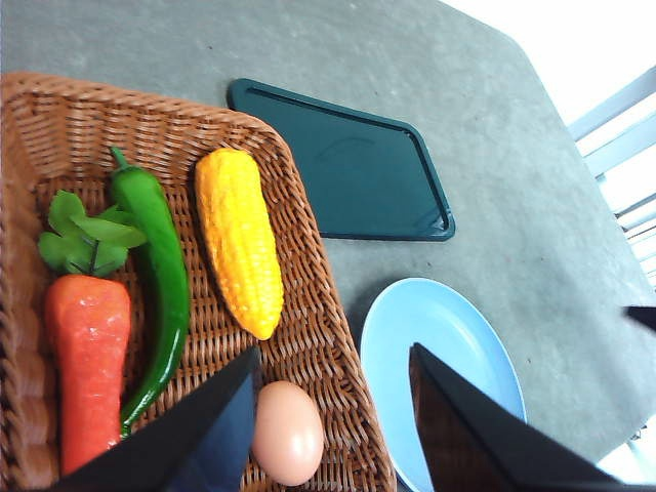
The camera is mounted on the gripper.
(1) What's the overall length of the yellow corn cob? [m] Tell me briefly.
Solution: Looks like 0.137 m.
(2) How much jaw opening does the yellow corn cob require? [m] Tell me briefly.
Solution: Best guess: 0.045 m.
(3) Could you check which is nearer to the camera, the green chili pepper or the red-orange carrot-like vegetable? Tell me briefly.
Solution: The red-orange carrot-like vegetable is closer to the camera.
